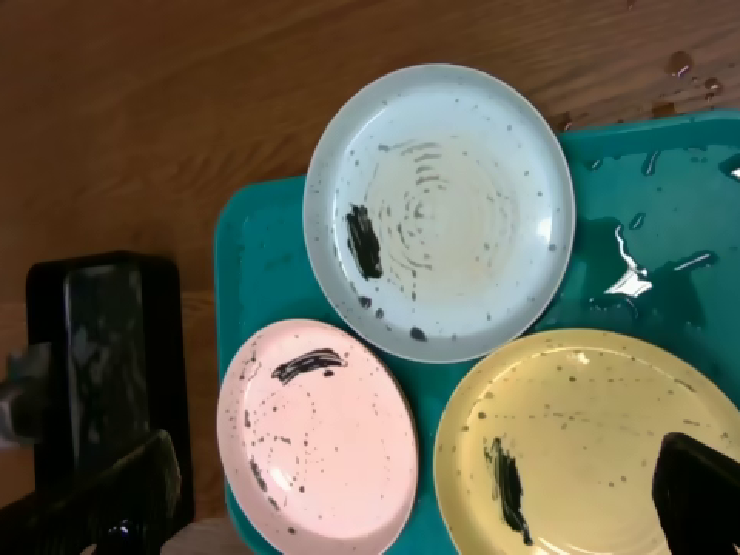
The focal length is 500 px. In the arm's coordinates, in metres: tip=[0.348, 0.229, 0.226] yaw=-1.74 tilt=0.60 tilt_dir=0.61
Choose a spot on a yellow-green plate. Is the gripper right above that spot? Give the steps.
Yellow-green plate: at (566, 406)
Going straight down, the gripper lands at: (575, 332)
Gap right in the picture ≈ -0.007 m
Gap up in the picture ≈ -0.048 m
Picture right, in the arm's axes = (cos(yaw), sin(yaw)) = (cos(-1.74), sin(-1.74)) = (-0.168, -0.986)
Picture up, in the arm's axes = (-sin(yaw), cos(yaw)) = (0.986, -0.168)
Move = gap right × picture right + gap up × picture up = -0.007 × (-0.168, -0.986) + (-0.048) × (0.986, -0.168) = (-0.046, 0.015) m
Goal = tip + move = (0.348, 0.229) + (-0.046, 0.015) = (0.302, 0.244) m
Distance to move = √((-0.046)² + 0.015²) = 0.048 m
Lined up (within 0.02 m)? 0.048 ≥ 0.02, so no
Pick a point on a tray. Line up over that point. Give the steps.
Tray: at (728, 241)
Going straight down, the gripper lands at: (575, 332)
Gap right in the picture ≈ 0.076 m
Gap up in the picture ≈ 0.052 m
Picture right, in the arm's axes = (cos(yaw), sin(yaw)) = (cos(-1.74), sin(-1.74)) = (-0.168, -0.986)
Picture up, in the arm's axes = (-sin(yaw), cos(yaw)) = (0.986, -0.168)
Move = gap right × picture right + gap up × picture up = 0.076 × (-0.168, -0.986) + 0.052 × (0.986, -0.168) = (0.039, -0.084) m
Goal = tip + move = (0.348, 0.229) + (0.039, -0.084) = (0.387, 0.145) m
Distance to move = √(0.039² + (-0.084)²) = 0.093 m
Already lined up (within 0.02 m)? 0.093 ≥ 0.02, so no
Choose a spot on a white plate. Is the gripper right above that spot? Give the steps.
White plate: at (440, 199)
Going straight down, the gripper lands at: (575, 332)
Gap right in the picture ≈ -0.088 m
Gap up in the picture ≈ 0.080 m
Picture right, in the arm's axes = (cos(yaw), sin(yaw)) = (cos(-1.74), sin(-1.74)) = (-0.168, -0.986)
Picture up, in the arm's axes = (-sin(yaw), cos(yaw)) = (0.986, -0.168)
Move = gap right × picture right + gap up × picture up = -0.088 × (-0.168, -0.986) + 0.080 × (0.986, -0.168) = (0.094, 0.073) m
Goal = tip + move = (0.348, 0.229) + (0.094, 0.073) = (0.442, 0.302) m
Distance to move = √(0.094² + 0.073²) = 0.119 m
Lined up (within 0.02 m)? 0.119 ≥ 0.02, so no
